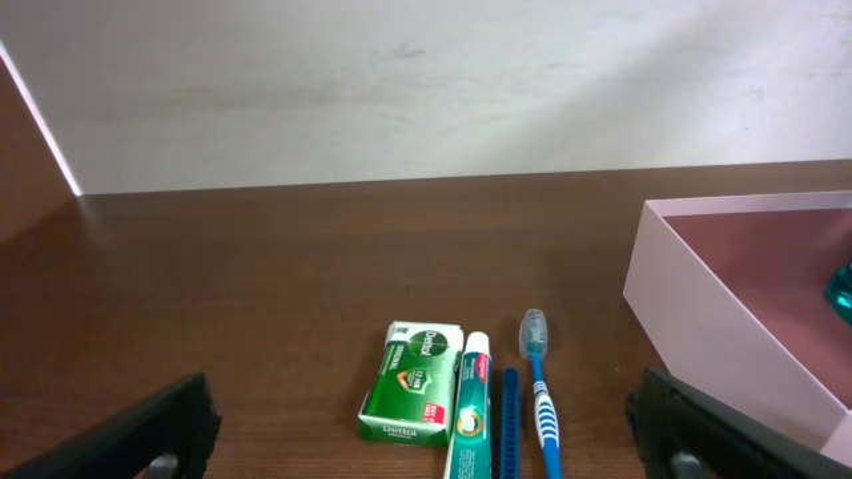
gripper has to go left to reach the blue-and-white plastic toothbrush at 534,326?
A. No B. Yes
A.
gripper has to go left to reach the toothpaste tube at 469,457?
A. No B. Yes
A.
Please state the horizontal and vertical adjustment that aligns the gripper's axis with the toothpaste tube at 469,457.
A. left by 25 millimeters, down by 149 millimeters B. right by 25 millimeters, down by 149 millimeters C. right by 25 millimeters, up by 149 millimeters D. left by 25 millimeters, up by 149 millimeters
B.
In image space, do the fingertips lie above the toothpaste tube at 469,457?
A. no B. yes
B.
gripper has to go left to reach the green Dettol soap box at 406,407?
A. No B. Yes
B.
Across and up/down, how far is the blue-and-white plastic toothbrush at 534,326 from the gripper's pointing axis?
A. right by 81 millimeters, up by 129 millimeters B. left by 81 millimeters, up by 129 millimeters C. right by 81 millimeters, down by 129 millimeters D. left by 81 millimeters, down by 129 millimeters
C.
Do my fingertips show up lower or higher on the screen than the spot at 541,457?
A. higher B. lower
A.
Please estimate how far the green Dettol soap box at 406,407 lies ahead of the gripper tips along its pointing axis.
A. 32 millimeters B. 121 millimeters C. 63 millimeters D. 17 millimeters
B.
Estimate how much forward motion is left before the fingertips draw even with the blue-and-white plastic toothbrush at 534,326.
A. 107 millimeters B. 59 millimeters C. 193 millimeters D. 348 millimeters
C.
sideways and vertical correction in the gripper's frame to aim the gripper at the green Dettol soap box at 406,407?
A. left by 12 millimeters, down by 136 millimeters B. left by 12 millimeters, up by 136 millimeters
A.
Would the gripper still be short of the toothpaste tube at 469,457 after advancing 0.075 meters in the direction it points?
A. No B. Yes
B.
